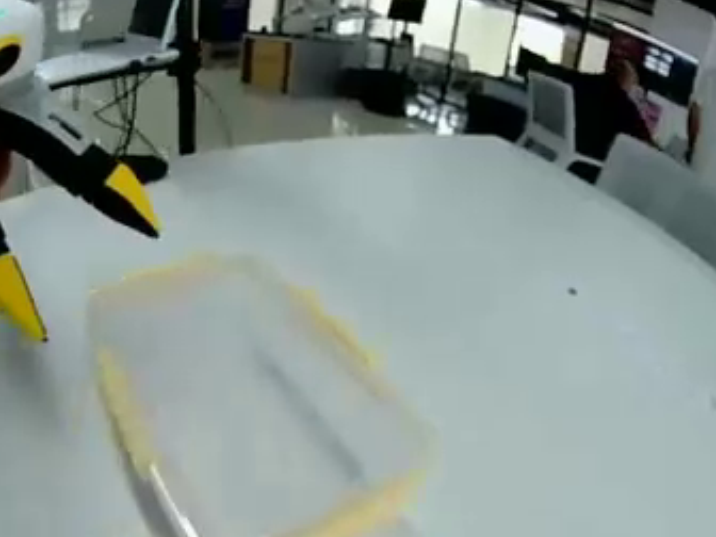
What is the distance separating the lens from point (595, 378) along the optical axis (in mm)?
346

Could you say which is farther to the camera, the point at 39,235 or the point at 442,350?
the point at 39,235

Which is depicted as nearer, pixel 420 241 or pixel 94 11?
pixel 420 241

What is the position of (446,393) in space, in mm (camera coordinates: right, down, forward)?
(62, 82, 297)

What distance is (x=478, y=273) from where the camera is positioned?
17.77 inches

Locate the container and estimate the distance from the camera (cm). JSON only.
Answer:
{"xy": [246, 403], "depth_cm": 25.7}

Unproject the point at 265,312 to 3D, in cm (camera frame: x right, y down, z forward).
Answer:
(-7.0, 3.3, 33.5)

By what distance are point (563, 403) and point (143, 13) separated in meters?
0.877

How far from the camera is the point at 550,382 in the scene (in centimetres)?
32.8

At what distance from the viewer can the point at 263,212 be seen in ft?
1.593

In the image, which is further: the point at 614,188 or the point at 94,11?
the point at 94,11

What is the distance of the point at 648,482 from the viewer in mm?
257

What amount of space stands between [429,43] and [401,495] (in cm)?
610.7

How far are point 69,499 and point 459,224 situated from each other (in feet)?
1.619

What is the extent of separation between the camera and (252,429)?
9.53 inches

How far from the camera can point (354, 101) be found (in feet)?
16.524

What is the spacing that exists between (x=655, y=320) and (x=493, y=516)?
1.277 feet

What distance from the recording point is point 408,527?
0.675ft
